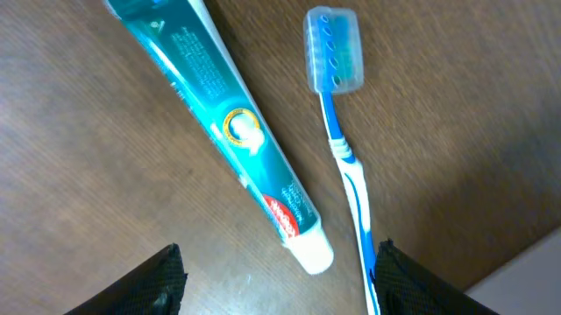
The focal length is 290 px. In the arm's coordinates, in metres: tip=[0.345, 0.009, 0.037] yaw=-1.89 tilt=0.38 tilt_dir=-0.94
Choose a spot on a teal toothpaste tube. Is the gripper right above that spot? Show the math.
Teal toothpaste tube: at (170, 25)
Where the gripper would land: (257, 209)
Gap right in the picture: about -0.036 m
Gap up in the picture: about 0.082 m
Picture right, in the arm's axes = (cos(yaw), sin(yaw)) = (cos(-1.89), sin(-1.89)) = (-0.314, -0.949)
Picture up, in the arm's axes = (-sin(yaw), cos(yaw)) = (0.949, -0.314)
Move = gap right * picture right + gap up * picture up = -0.036 * (-0.314, -0.949) + 0.082 * (0.949, -0.314) = (0.089, 0.008) m
New position = tip + move = (0.345, 0.009) + (0.089, 0.008) = (0.434, 0.017) m
Length of the move = sqrt(0.089^2 + 0.008^2) = 0.089 m
Lined up (within 0.02 m)? 0.089 >= 0.02, so no
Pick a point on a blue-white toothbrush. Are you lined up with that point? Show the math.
Blue-white toothbrush: at (334, 51)
Where the gripper would land: (257, 209)
Gap right in the picture: about 0.032 m
Gap up in the picture: about 0.075 m
Picture right, in the arm's axes = (cos(yaw), sin(yaw)) = (cos(-1.89), sin(-1.89)) = (-0.314, -0.949)
Picture up, in the arm's axes = (-sin(yaw), cos(yaw)) = (0.949, -0.314)
Move = gap right * picture right + gap up * picture up = 0.032 * (-0.314, -0.949) + 0.075 * (0.949, -0.314) = (0.061, -0.054) m
New position = tip + move = (0.345, 0.009) + (0.061, -0.054) = (0.406, -0.045) m
Length of the move = sqrt(0.061^2 + (-0.054)^2) = 0.081 m
Lined up (within 0.02 m)? 0.081 >= 0.02, so no
